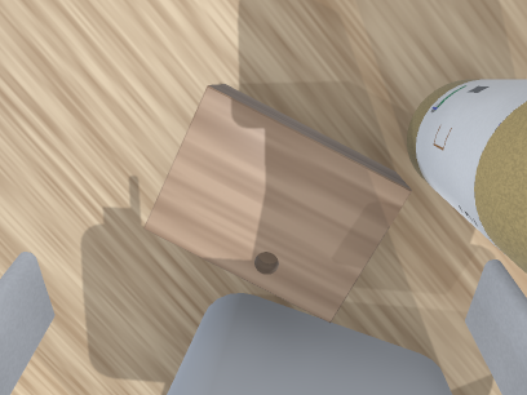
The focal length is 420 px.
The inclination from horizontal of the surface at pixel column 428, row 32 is 0 degrees.
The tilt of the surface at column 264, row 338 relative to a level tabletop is 90 degrees.
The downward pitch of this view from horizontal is 73 degrees.
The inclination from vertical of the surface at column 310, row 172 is 90 degrees.
